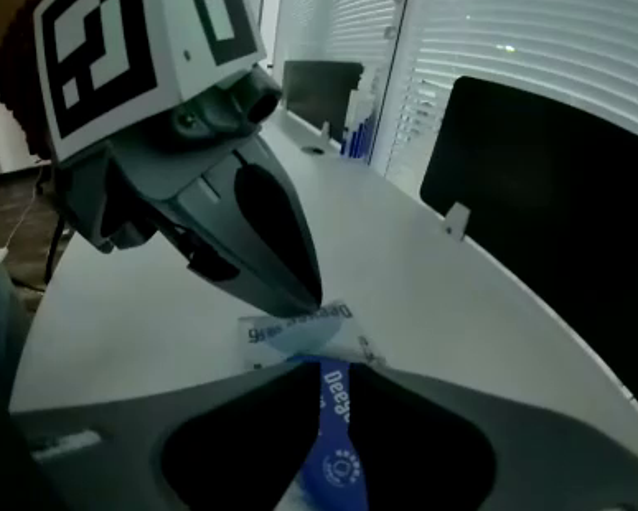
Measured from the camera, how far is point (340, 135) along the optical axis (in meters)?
0.673

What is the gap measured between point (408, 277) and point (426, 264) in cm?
4.5

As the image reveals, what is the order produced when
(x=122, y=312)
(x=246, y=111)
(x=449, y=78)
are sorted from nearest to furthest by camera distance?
(x=246, y=111), (x=122, y=312), (x=449, y=78)

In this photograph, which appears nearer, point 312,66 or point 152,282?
point 152,282

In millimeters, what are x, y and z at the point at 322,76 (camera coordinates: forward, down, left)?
(703, -589, -4)

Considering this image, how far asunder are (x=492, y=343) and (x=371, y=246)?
19.0 centimetres

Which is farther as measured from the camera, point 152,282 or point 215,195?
point 152,282

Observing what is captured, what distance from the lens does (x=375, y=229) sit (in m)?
0.369

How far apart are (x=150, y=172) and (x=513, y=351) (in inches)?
13.12

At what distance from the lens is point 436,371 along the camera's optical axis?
0.199m

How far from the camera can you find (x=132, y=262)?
0.253m

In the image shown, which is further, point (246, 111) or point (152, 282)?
point (152, 282)

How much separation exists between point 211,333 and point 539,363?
0.331 meters

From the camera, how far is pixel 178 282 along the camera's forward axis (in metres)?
0.244

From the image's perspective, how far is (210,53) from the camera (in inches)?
3.10

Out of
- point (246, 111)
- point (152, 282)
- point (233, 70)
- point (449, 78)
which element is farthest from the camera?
point (449, 78)

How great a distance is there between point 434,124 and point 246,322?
0.457 m

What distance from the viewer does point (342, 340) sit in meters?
0.201

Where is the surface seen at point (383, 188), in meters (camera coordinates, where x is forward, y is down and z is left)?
(0.501, -0.141, -0.135)

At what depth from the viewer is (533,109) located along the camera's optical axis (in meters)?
0.218

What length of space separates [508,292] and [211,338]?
359 millimetres

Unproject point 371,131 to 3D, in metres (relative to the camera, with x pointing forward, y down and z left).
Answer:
(0.561, -0.308, -0.129)

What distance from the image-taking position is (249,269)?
12.2cm
